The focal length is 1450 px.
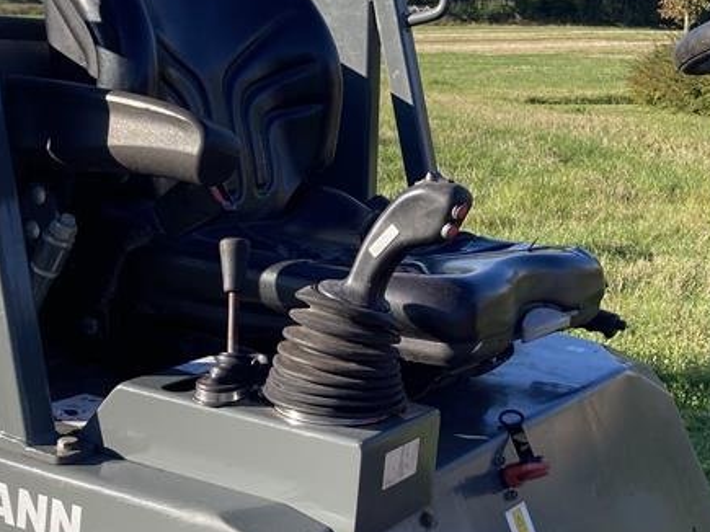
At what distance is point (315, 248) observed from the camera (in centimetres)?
286

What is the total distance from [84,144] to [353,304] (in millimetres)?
488

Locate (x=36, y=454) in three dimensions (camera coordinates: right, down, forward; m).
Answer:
(-0.43, 0.25, 1.98)

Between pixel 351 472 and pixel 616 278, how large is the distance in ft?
28.0

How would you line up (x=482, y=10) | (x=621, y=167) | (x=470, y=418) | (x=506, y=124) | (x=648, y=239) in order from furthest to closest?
1. (x=482, y=10)
2. (x=506, y=124)
3. (x=621, y=167)
4. (x=648, y=239)
5. (x=470, y=418)

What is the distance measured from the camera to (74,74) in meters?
2.55

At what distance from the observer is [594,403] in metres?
2.64

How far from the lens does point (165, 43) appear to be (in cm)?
273

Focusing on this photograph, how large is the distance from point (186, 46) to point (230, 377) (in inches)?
38.1

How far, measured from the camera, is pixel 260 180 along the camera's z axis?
2.93 m

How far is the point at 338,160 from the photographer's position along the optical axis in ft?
11.0

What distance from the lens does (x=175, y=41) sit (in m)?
2.76

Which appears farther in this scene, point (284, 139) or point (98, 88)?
point (284, 139)

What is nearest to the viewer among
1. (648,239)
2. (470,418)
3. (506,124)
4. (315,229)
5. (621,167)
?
(470,418)

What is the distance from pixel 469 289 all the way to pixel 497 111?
25.7 m

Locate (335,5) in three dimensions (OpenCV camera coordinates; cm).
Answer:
(-4, -60, 334)

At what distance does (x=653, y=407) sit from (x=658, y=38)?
4315 centimetres

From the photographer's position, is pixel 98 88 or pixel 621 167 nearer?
pixel 98 88

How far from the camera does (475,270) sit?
2.49 metres

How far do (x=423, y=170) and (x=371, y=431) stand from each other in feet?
4.97

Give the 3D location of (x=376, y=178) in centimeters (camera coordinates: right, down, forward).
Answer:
(5, -21, 342)

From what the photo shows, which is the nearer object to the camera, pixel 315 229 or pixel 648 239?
pixel 315 229

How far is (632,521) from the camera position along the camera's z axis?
2.65m
